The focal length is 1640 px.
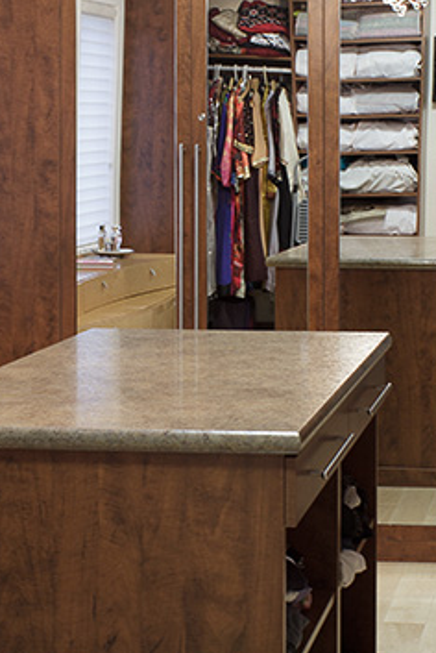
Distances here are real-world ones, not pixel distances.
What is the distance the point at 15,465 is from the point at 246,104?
9.14 feet

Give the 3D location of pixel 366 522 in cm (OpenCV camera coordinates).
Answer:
(35, 46, 388)

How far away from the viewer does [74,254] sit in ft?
17.7

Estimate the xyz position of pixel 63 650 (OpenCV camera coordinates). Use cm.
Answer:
(-25, 53, 268)

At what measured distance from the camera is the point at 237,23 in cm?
526

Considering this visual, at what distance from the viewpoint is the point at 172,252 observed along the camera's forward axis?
5.30 meters

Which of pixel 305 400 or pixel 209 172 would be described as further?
pixel 209 172

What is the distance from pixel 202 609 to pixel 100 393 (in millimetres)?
540

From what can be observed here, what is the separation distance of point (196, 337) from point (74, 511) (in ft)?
4.72

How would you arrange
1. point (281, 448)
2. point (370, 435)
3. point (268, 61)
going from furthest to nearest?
point (268, 61) > point (370, 435) > point (281, 448)

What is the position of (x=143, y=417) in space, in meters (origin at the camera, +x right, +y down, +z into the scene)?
(-0.12, 0.15, 2.72)

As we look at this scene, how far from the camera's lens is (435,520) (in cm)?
536

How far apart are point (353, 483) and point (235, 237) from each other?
1501 mm

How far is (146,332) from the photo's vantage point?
414cm

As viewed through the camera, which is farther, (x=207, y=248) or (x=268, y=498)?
(x=207, y=248)

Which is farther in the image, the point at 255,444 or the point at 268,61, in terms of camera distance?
the point at 268,61

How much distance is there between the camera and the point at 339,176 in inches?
208

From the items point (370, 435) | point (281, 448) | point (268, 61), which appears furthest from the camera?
point (268, 61)

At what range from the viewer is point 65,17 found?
17.5 ft

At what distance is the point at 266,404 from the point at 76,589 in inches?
18.6

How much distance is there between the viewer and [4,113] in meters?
5.38

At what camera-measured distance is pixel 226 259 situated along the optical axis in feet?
17.4

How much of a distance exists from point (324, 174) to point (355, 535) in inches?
70.6
